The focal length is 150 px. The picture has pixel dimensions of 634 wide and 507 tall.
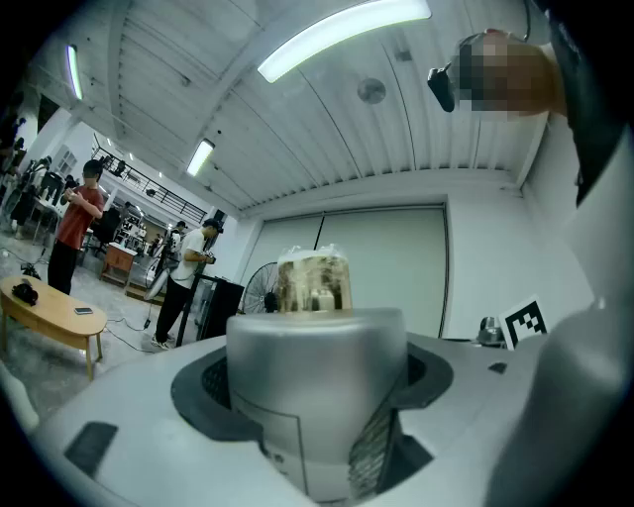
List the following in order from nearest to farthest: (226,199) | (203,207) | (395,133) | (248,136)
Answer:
(395,133) < (248,136) < (226,199) < (203,207)

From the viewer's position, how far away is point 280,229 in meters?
3.158

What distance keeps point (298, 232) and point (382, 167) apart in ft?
5.822

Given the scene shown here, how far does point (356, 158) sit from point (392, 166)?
0.496 metres

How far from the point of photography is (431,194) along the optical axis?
1.445m

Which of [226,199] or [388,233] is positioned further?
[226,199]

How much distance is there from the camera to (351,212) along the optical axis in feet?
7.479

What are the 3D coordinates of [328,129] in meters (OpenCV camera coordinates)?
(0.140, -1.466, 1.459)

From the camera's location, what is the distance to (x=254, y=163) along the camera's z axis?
2259mm

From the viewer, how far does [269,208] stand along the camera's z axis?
326.7cm

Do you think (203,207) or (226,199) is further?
(203,207)

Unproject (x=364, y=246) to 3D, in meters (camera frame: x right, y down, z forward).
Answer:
(0.641, -0.099, 1.958)

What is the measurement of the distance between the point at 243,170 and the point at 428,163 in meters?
3.019

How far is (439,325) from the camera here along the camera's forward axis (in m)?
1.153

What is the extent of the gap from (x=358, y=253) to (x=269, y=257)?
182.7 centimetres

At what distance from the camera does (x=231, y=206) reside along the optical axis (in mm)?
3999

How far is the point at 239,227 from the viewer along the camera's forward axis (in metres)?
4.032
